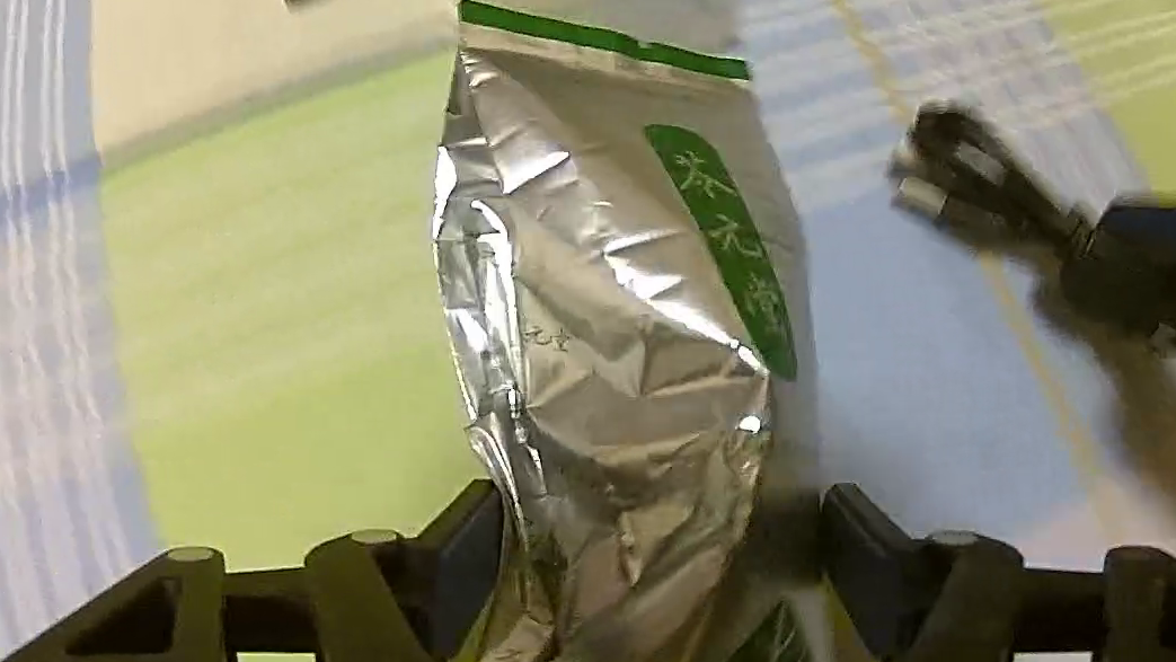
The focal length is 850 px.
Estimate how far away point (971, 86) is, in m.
0.236
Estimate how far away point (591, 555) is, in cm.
12.2
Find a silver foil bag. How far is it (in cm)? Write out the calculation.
Position in the image: (618, 241)
Edge pixels: (458, 371), (812, 358)
Span in pixels = √((812 − 458)² + (371 − 358)²) = 354 px
Real span ≈ 6.1 cm
Distance = focal length × real span / span in pixels = 850 × 6.1 / 354 = 14.6 cm
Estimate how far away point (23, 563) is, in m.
0.152
